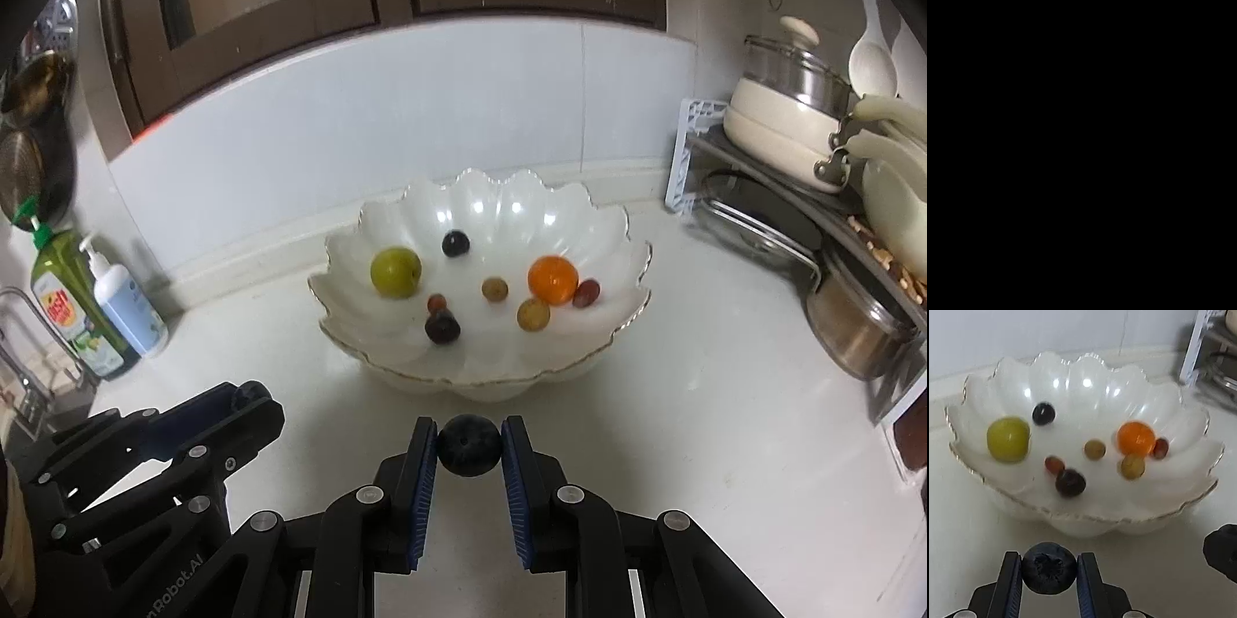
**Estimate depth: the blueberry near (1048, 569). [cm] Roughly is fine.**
Approximately 11 cm.

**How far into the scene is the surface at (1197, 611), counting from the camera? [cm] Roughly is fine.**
Somewhere near 23 cm.

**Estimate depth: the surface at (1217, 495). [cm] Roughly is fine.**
That's 34 cm.

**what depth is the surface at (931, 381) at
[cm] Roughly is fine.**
It's roughly 34 cm from the lens.

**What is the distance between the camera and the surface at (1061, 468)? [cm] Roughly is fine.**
Looks like 30 cm.

